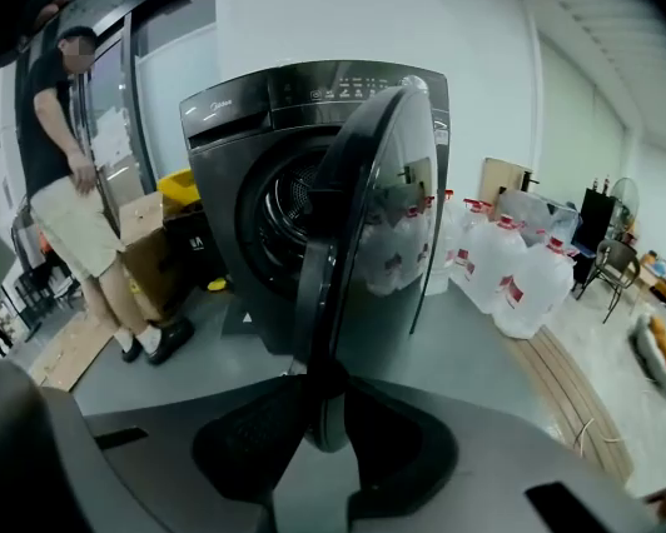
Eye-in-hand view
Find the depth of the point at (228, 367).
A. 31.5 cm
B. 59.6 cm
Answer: B
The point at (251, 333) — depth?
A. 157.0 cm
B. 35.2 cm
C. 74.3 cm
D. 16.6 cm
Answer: C
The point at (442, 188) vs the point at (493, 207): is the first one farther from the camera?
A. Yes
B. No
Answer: B
